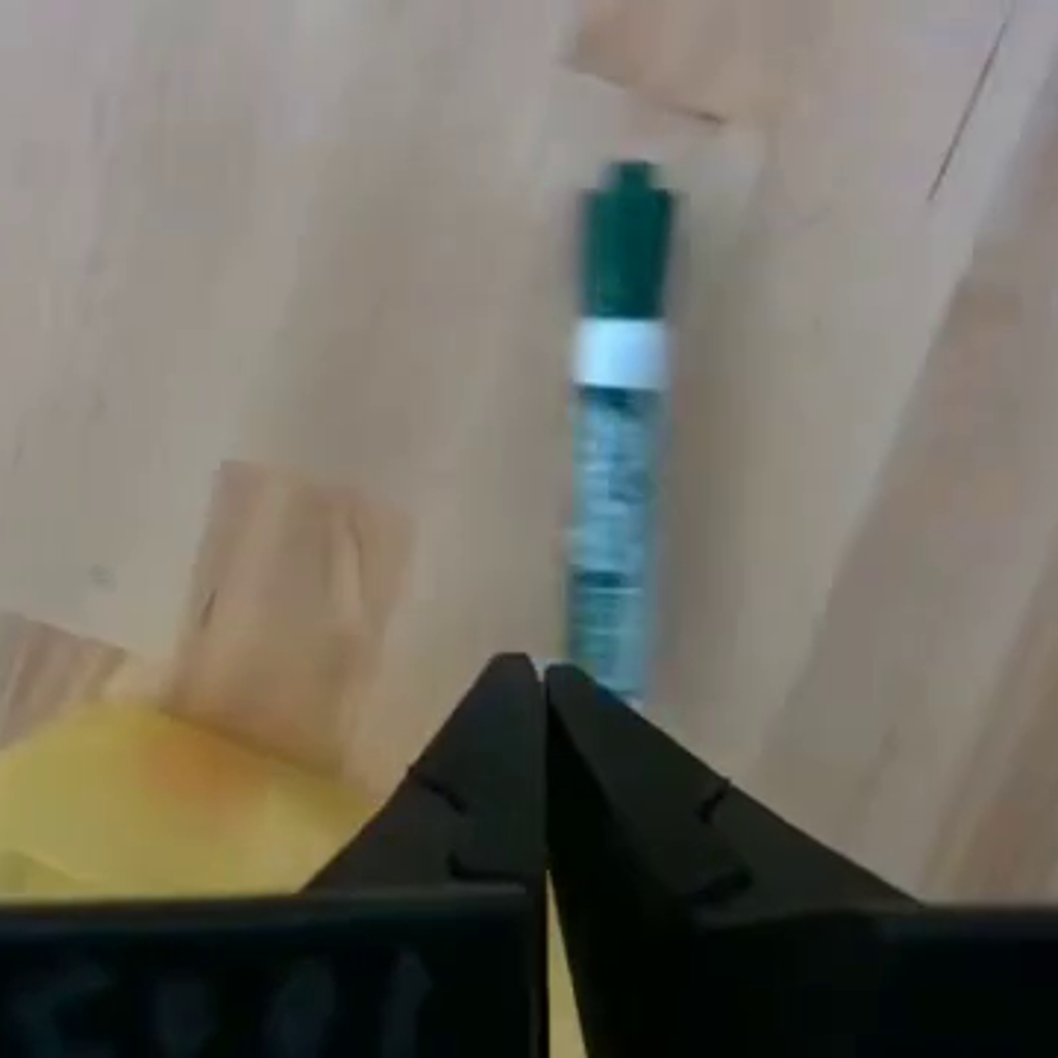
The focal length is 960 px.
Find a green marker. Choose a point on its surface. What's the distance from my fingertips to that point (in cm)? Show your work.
Where the fingertips would meet: at (552, 704), depth: about 11.0 cm
Green marker: at (618, 442), depth: about 18.7 cm
Ahead = object depth - fingertip depth = 18.7 - 11.0 = 7.7 cm
Right of the fingertips: about 2.0 cm
Down from the fingertips: about -3.8 cm
Total distance = sqrt(ahead^2 + right^2 + down^2) = sqrt(7.7^2 + 2.0^2 + (-3.8)^2) = 8.8 cm
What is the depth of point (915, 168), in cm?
18.7
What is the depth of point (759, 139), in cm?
18.5
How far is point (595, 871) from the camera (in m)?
0.078
